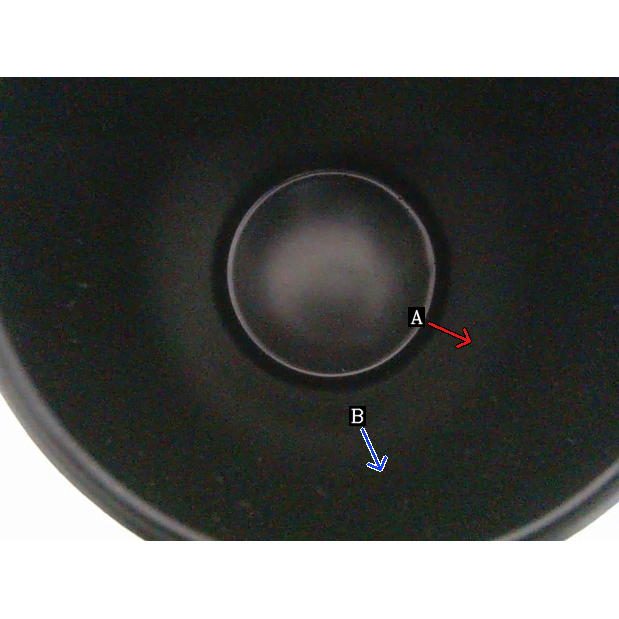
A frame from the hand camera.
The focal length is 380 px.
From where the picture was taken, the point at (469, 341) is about 17.9 centimeters away.
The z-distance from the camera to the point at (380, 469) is 13.3 centimeters.
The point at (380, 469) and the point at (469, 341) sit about 8.0 centimeters from each other.
